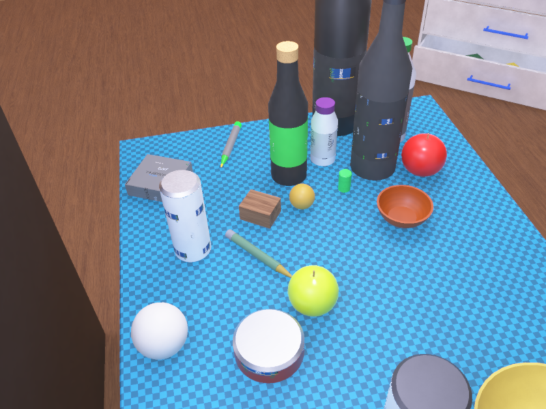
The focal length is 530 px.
Prompt: Estimate the camera's range to the block @ 260,208. (Unit: cm)
Response: 78.7 cm

Prompt: Depth comparison between the box @ 152,176 and the can @ 268,345: which is farther?
Response: the box

Prompt: What is the depth value of the bottle @ 288,120 in cm?
Response: 77.3 cm

Prompt: 200 cm — is the spot at 226,386 closer than that to the camera?
Response: yes

Prompt: distance from camera to the spot at 349,17 in cm?
Response: 80.1 cm

Prompt: How far is the spot at 195,65 from where the picture was taken in cm?
Response: 236.1 cm

Prompt: Which object, the spot at 422,93 or the spot at 288,388, has more distance to the camera?
Response: the spot at 422,93

Prompt: What's the z-distance of the spot at 419,152 from the camera in cm?
Response: 82.7 cm

